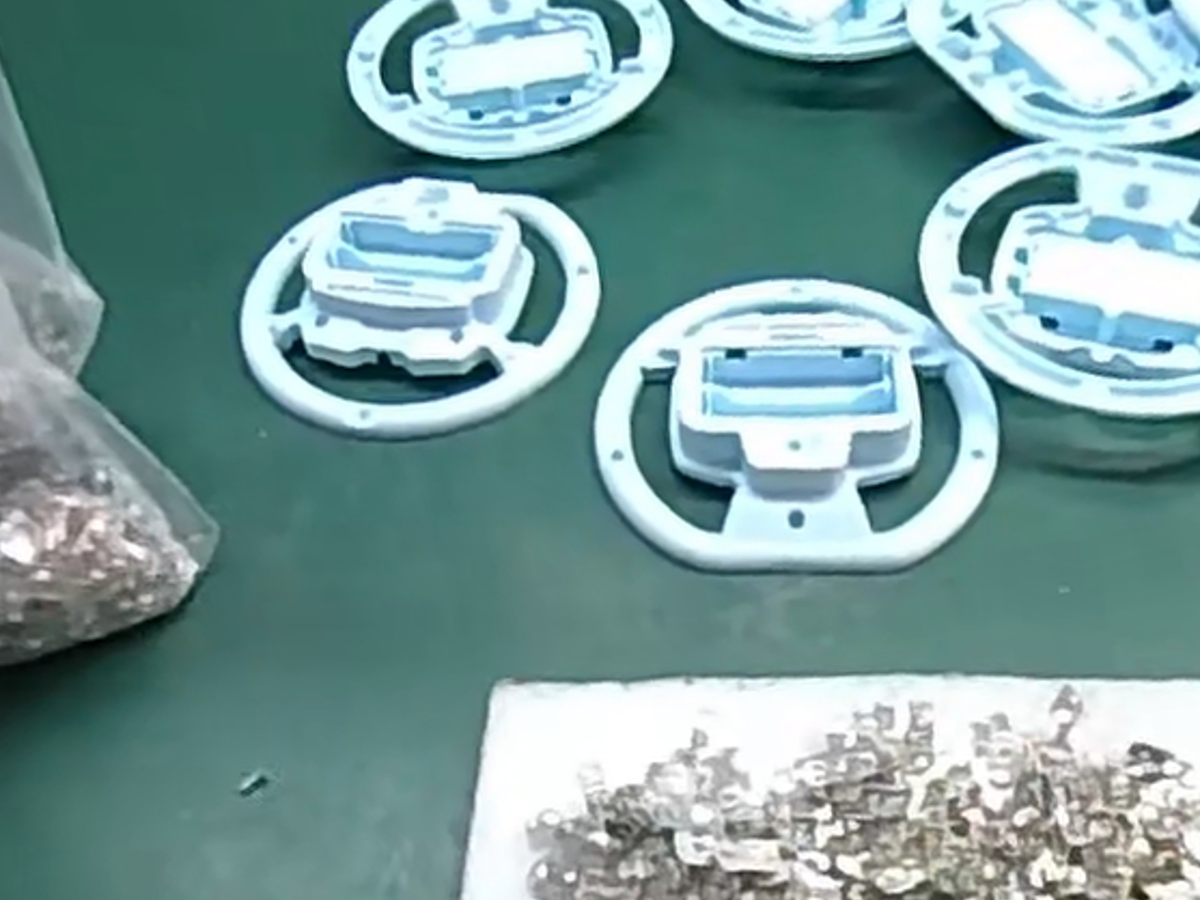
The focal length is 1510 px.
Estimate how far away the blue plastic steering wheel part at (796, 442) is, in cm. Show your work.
Edge pixels: (593, 424), (999, 424)
Actual span ≈ 10.8 cm
Span in the image = 999 - 593 = 406 px
Distance = focal length × actual span / span in the image = 1510 × 10.8 / 406 = 40.2 cm
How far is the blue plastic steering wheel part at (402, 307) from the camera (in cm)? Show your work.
Edge pixels: (240, 309), (598, 309)
Actual span ≈ 10.4 cm
Span in the image = 598 - 240 = 358 px
Distance = focal length × actual span / span in the image = 1510 × 10.4 / 358 = 43.9 cm
